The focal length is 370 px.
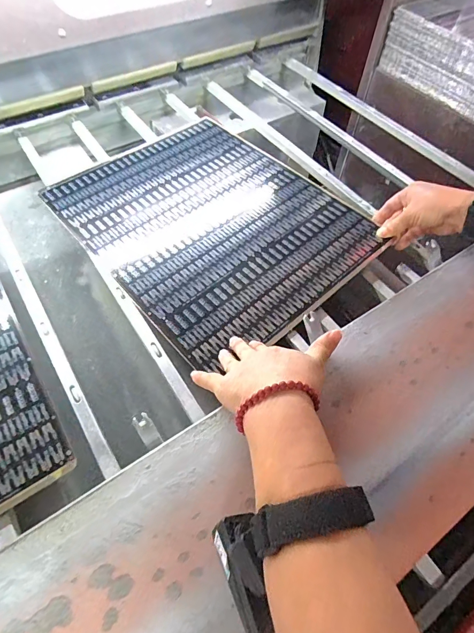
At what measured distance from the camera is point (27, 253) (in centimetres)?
68.3

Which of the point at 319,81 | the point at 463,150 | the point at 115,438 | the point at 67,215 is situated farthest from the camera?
the point at 319,81

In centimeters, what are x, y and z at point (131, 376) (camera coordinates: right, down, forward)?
(-15.6, 9.0, 54.9)

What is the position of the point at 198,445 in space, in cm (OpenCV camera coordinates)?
(-3.3, 11.3, 32.3)

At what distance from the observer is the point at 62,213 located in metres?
0.56

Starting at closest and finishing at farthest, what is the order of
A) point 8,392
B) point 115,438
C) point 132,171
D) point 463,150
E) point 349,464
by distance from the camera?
1. point 349,464
2. point 8,392
3. point 115,438
4. point 132,171
5. point 463,150

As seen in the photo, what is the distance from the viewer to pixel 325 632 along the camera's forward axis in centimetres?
17.2

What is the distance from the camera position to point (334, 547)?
200 mm

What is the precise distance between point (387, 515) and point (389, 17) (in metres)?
0.95

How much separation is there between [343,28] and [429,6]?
0.571 ft

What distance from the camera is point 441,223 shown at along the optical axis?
0.46 meters

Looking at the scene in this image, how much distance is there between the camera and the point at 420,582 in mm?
323

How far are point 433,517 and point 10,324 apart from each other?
1.608 ft

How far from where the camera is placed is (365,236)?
53.4 cm

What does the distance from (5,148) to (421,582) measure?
92.7 cm

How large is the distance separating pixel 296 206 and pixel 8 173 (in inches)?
23.44

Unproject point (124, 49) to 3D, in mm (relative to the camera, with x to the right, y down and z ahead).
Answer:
(-257, -610, 843)

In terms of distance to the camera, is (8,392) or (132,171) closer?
(8,392)

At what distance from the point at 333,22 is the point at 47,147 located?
0.68m

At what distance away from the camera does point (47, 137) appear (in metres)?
0.74

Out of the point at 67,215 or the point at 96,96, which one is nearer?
the point at 67,215

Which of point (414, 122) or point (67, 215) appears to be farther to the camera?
point (414, 122)

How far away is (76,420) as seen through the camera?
0.39 metres
